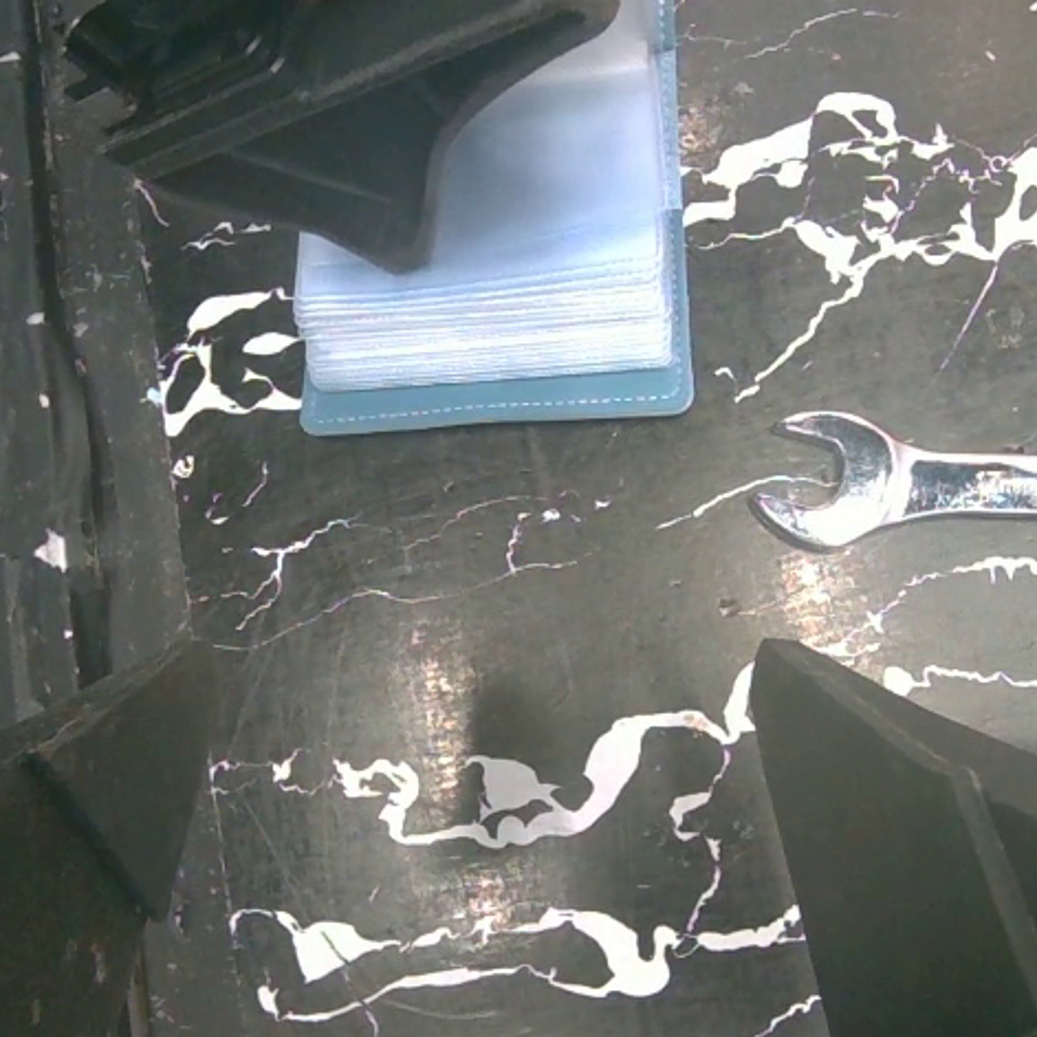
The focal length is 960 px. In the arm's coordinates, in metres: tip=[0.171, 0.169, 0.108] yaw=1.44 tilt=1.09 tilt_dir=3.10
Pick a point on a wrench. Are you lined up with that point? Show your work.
Wrench: pixel (903, 483)
Going straight down, the gripper lands at: (524, 686)
Error right in the image ≈ 0.095 m
Error up in the image ≈ 0.047 m
Image right, in the arm's axes = (cos(yaw), sin(yaw)) = (cos(1.44), sin(1.44)) = (0.130, 0.991)
Image up, in the arm's axes = (-sin(yaw), cos(yaw)) = (-0.991, 0.130)
Move = error right · image right + error up · image up = 0.095 · (0.130, 0.991) + 0.047 · (-0.991, 0.130) = (-0.034, 0.100) m
Goal = tip + move = (0.171, 0.169) + (-0.034, 0.100) = (0.137, 0.269) m
Length of the move = √((-0.034)² + 0.100²) = 0.106 m
Lined up (within 0.02 m)? 0.106 ≥ 0.02, so no
